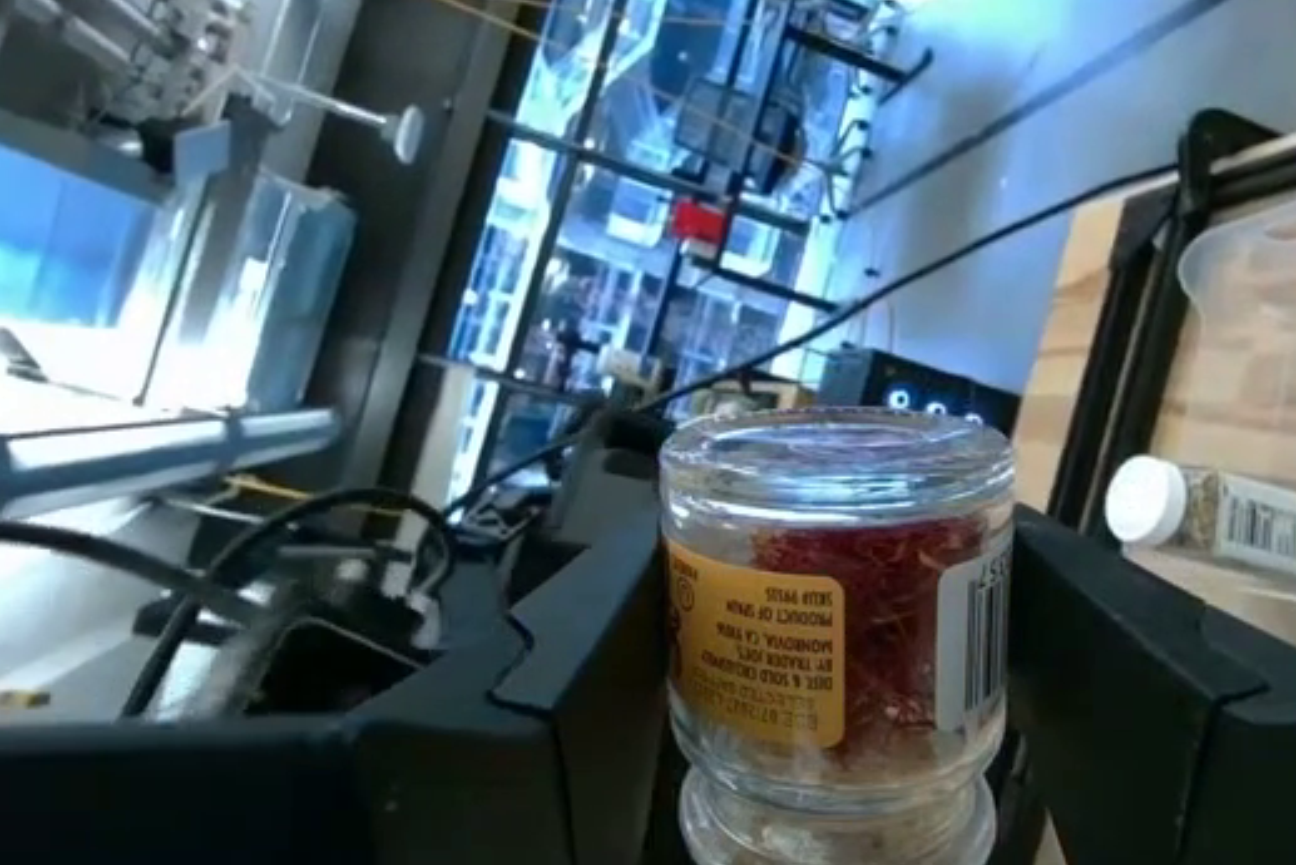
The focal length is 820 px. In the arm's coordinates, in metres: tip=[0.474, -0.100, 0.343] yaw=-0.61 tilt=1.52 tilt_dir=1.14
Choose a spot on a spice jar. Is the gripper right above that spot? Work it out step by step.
Spice jar: pixel (1227, 517)
Going straight down, the gripper lands: right of the picture
Error right in the picture ≈ -0.105 m
Error up in the picture ≈ 0.232 m
Picture right, in the arm's axes = (cos(yaw), sin(yaw)) = (cos(-0.61), sin(-0.61)) = (0.820, -0.573)
Picture up, in the arm's axes = (-sin(yaw), cos(yaw)) = (0.573, 0.820)
Move = error right × picture right + error up × picture up = -0.105 × (0.820, -0.573) + 0.232 × (0.573, 0.820) = (0.047, 0.250) m
New position = tip + move = (0.474, -0.100) + (0.047, 0.250) = (0.521, 0.150) m
Length of the move = √(0.047² + 0.250²) = 0.254 m
Lined up (within 0.02 m)? 0.254 ≥ 0.02, so no
